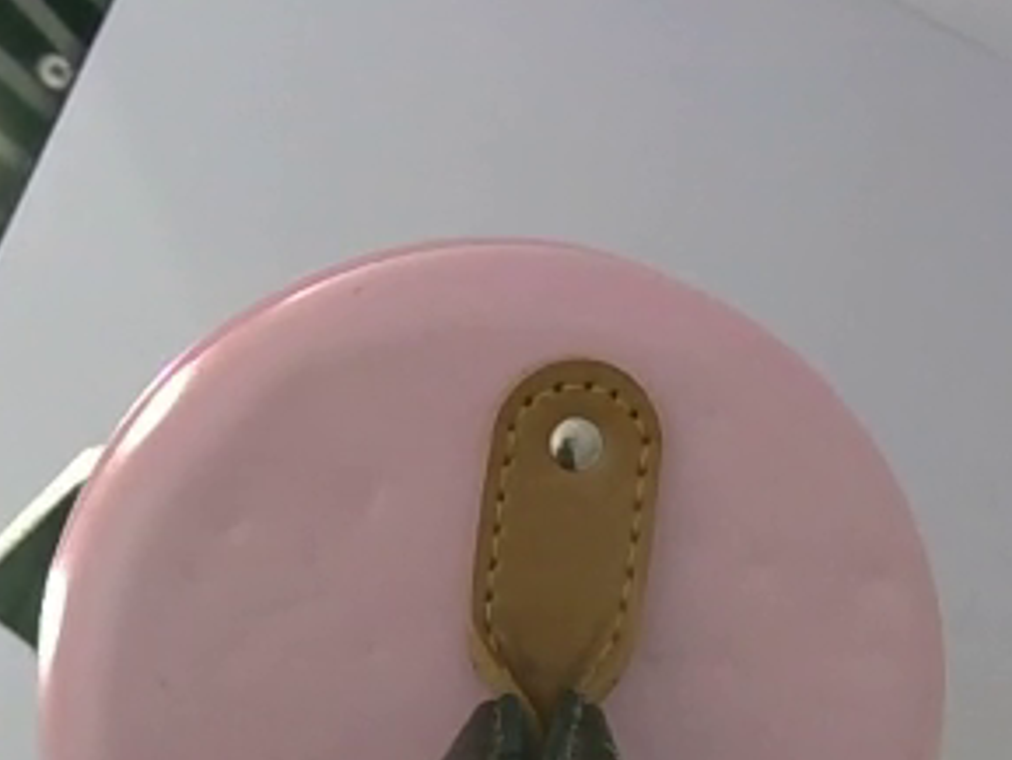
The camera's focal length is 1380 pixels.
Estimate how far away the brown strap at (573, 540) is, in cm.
14.8
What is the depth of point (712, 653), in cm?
15.9
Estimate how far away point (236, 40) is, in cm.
81.0
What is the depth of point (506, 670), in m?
0.152
